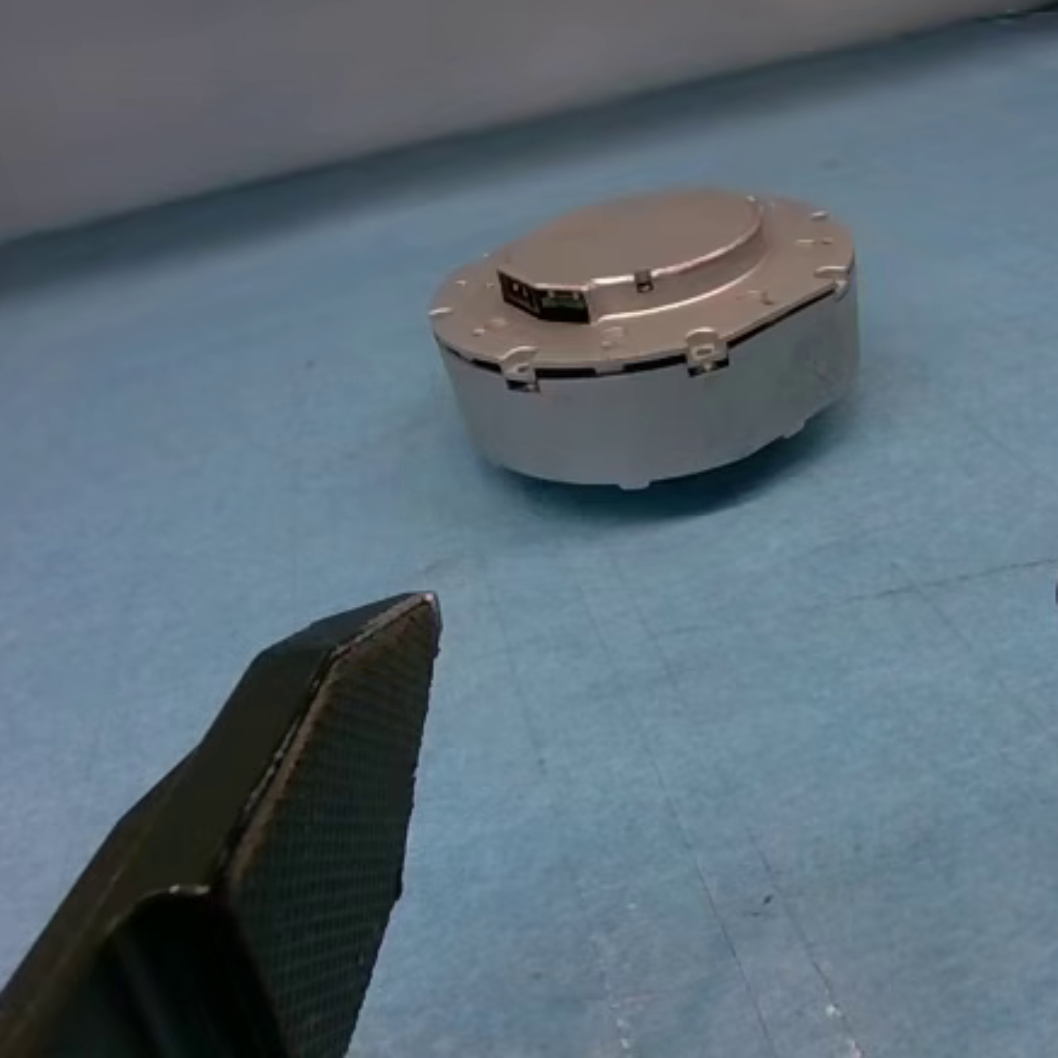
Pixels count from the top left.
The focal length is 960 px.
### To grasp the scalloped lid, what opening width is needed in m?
0.087 metres

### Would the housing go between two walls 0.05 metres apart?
nope

